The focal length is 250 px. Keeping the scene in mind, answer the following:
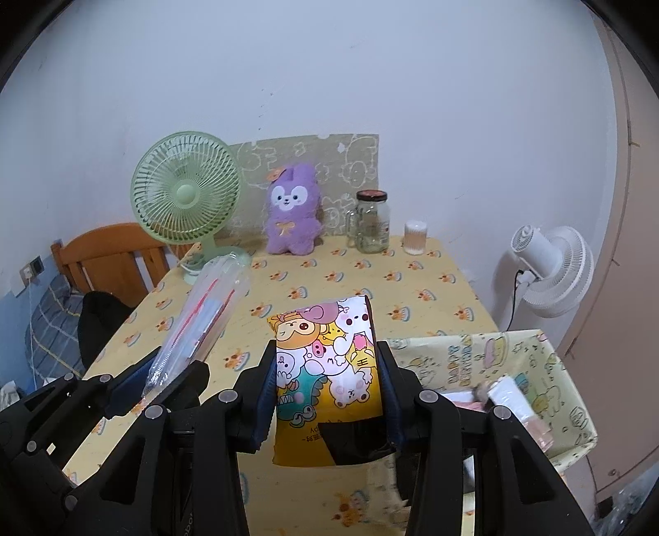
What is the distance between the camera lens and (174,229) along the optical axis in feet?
1.341

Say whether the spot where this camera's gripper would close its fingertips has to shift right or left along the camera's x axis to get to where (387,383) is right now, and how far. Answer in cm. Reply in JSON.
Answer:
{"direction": "right", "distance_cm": 2.1}

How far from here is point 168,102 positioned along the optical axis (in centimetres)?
48.5

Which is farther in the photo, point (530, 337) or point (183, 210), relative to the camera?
point (183, 210)

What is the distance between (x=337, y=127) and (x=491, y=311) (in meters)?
0.845

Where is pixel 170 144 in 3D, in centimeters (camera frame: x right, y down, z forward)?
(-27.2, -24.2, 33.0)

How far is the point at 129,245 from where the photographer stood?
2.295ft

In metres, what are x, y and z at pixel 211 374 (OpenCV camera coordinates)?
(-0.163, 0.126, 0.314)

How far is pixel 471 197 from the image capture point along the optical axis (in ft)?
2.046

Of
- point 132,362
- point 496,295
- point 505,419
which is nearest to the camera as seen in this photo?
point 505,419

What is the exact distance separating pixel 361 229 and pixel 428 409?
53.5cm

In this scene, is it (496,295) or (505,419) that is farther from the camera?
(496,295)

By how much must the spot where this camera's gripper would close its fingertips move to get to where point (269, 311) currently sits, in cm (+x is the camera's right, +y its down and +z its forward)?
(-10.1, 1.2, 30.2)

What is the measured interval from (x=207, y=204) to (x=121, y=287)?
754 millimetres

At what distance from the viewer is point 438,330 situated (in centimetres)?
36.5

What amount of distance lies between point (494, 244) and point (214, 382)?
841 millimetres

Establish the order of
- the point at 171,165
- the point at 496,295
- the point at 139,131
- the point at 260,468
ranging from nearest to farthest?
the point at 260,468
the point at 171,165
the point at 139,131
the point at 496,295

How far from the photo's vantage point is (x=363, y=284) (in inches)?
19.25

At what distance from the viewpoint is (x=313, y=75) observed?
0.477 metres

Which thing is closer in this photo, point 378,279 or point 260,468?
point 260,468

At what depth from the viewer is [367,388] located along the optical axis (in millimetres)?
92

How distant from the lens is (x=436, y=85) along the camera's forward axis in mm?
464

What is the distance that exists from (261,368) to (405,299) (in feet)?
1.242

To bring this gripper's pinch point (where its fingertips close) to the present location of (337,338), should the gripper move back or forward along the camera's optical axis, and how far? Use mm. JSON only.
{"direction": "back", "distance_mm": 22}

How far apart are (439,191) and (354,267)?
13.54 inches

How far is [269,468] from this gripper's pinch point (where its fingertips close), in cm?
18.1

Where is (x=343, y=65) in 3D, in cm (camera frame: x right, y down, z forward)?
(4.0, -54.6, 45.8)
